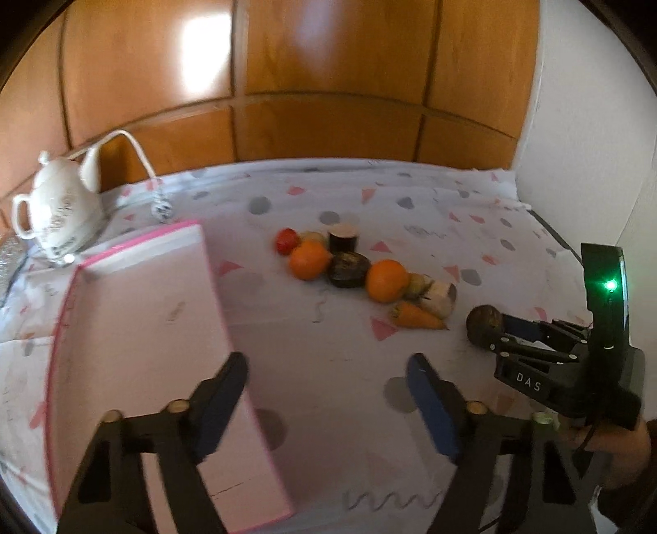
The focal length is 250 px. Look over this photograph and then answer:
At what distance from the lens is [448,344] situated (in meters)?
0.205

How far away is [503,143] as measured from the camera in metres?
0.500

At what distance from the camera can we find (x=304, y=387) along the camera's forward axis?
0.557 feet

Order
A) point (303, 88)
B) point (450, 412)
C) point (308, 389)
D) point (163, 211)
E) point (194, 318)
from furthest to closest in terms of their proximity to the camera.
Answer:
point (303, 88) → point (163, 211) → point (194, 318) → point (308, 389) → point (450, 412)

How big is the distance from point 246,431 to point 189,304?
12.8 centimetres

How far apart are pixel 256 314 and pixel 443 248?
254 millimetres

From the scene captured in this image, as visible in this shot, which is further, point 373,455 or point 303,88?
point 303,88

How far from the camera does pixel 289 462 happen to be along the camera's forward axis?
0.130 meters

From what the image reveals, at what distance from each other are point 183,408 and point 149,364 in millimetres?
138

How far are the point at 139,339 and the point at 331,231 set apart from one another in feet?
0.748

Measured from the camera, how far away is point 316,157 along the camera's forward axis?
1.501 feet

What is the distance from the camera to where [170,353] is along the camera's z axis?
17.2cm

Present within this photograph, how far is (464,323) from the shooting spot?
8.86 inches

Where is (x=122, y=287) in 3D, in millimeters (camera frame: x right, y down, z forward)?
(-228, 1, 216)

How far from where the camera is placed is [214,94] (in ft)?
1.026

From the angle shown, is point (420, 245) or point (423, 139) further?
point (423, 139)

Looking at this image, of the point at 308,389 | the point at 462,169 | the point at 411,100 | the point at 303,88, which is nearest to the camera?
the point at 308,389

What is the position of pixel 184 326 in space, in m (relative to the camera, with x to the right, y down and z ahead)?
(-0.123, 0.035, 0.192)

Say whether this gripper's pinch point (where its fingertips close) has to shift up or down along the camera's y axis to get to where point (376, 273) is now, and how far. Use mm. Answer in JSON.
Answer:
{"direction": "up", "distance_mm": 46}

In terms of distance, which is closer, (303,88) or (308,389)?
(308,389)

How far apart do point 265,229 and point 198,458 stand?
0.928ft

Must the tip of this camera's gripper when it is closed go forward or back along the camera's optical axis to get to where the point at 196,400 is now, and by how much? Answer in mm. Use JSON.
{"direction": "back", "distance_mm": 60}

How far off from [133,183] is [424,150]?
62.6 cm

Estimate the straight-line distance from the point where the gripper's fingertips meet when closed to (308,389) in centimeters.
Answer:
5.6

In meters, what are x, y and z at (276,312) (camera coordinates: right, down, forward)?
(-0.043, 0.023, 0.217)

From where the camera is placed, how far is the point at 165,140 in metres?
0.340

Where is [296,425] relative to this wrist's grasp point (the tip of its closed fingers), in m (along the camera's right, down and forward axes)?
(-0.019, 0.058, 0.018)
